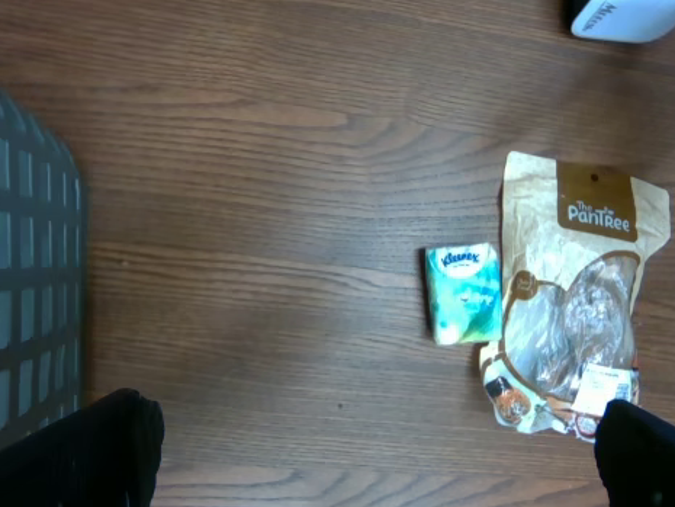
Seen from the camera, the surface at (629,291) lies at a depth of 367mm.
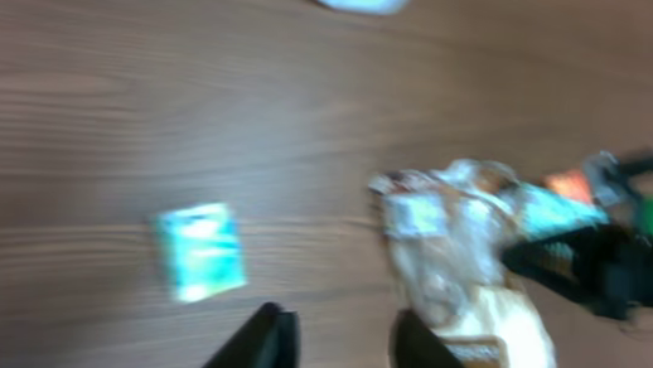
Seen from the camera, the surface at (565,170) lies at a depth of 553mm.
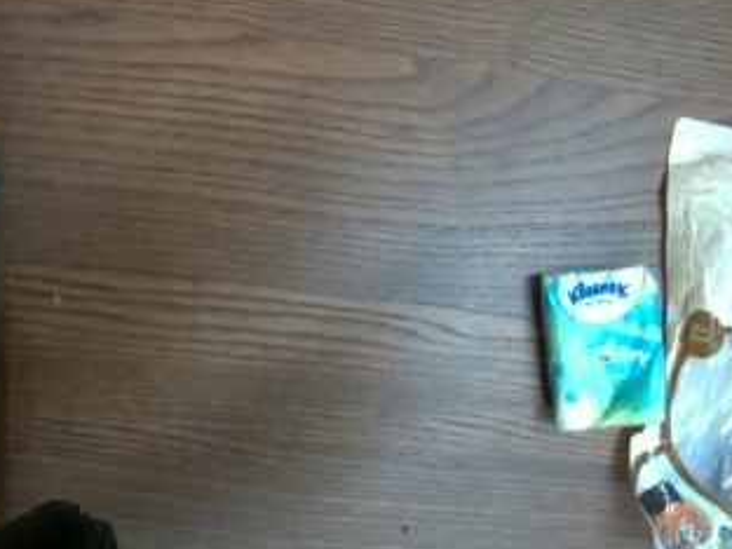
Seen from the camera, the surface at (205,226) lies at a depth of 379mm.
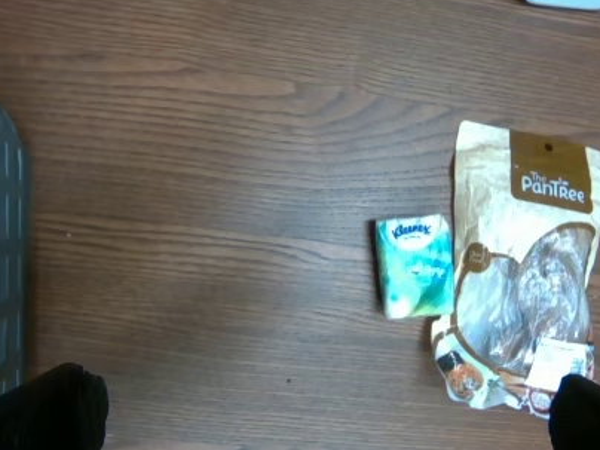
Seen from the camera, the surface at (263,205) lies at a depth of 379mm.
